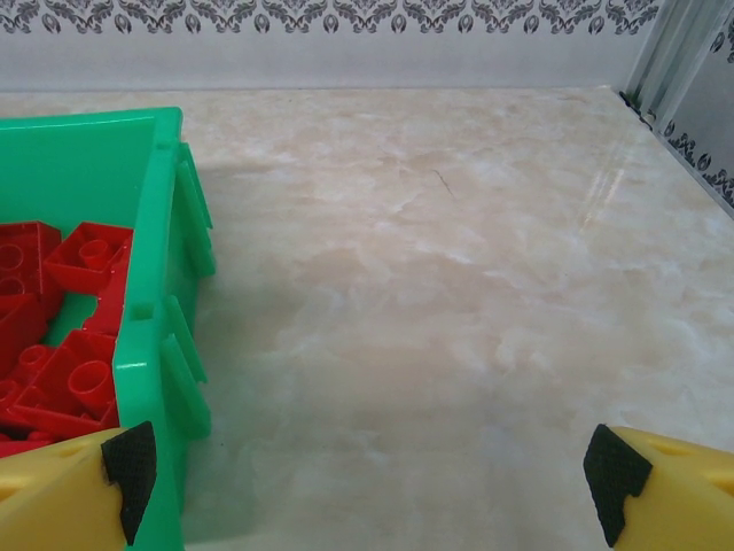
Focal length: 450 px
<question>If I'm looking through this camera, how far away is pixel (290, 431)?</question>
<answer>I'd estimate 18.5 centimeters.</answer>
<question>What's the z-distance of pixel (298, 31) from the camera?</question>
<answer>Pixel (298, 31) sits about 38.7 centimeters away.</answer>
<question>Is pixel (332, 325) less than 10 centimeters away from where the picture was taken? Yes or no?</question>
<answer>no</answer>
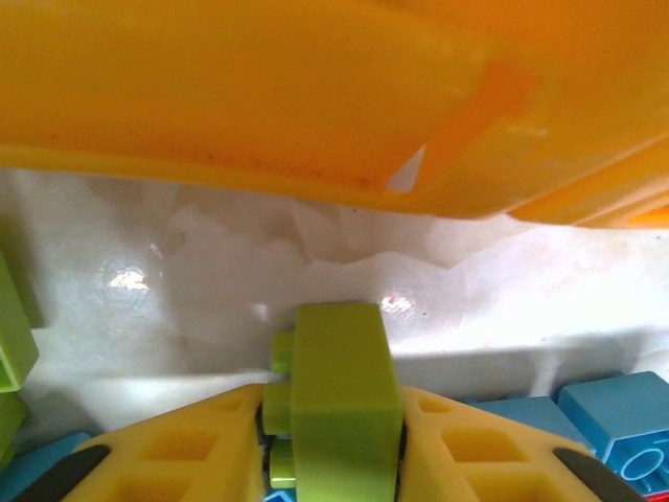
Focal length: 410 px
<question>If I'm looking through this camera, how far away is pixel (47, 236)?</question>
<answer>I'd estimate 7.8 centimeters.</answer>
<question>What's the z-distance of pixel (133, 338) from the camera?</question>
<answer>Pixel (133, 338) sits about 9.1 centimeters away.</answer>
<question>Is pixel (175, 398) less than 5 centimeters away from where the picture was taken? Yes or no?</question>
<answer>no</answer>
